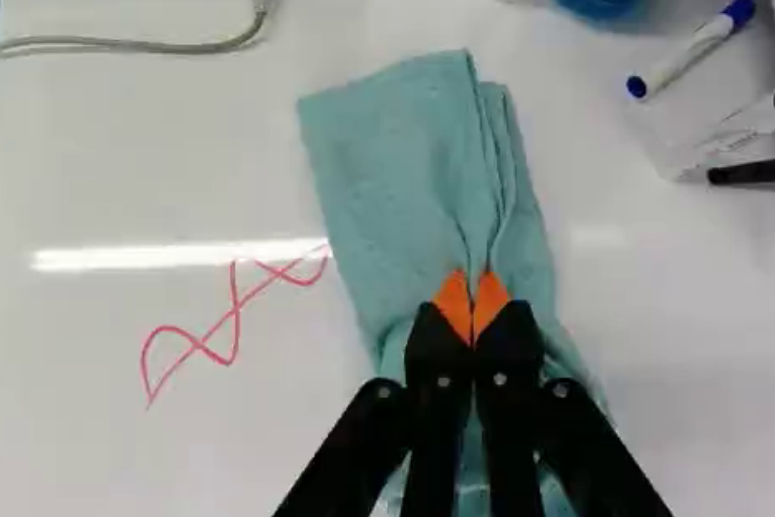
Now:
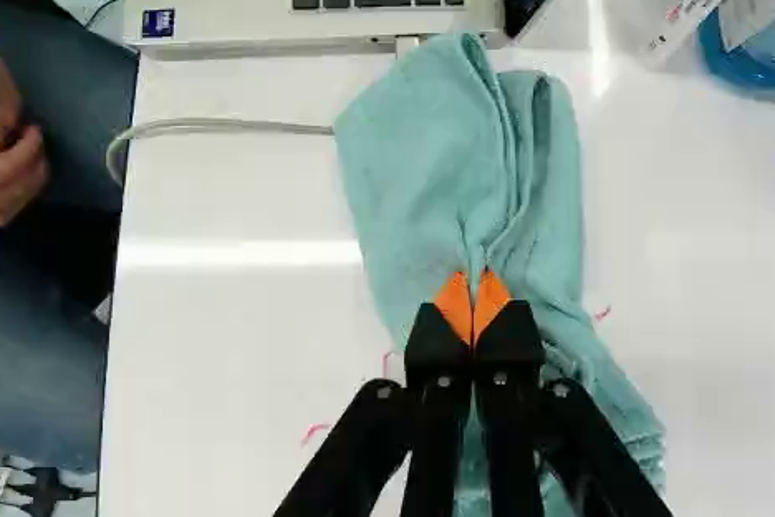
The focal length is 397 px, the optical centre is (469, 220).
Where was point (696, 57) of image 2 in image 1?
out of view
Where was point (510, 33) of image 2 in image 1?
out of view
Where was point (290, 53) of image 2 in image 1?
out of view
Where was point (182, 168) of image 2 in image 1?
[34, 85]
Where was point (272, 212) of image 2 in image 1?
[122, 126]
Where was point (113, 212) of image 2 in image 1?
hidden
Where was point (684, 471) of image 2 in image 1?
hidden
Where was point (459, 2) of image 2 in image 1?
out of view
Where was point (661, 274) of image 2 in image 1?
hidden
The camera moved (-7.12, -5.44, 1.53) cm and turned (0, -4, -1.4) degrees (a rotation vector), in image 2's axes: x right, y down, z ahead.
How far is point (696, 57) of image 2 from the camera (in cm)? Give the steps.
Match in image 1: out of view, so can't triangulate
Estimated depth: about 26.3 cm
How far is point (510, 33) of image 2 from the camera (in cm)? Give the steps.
Match in image 1: out of view, so can't triangulate
Estimated depth: about 25.0 cm
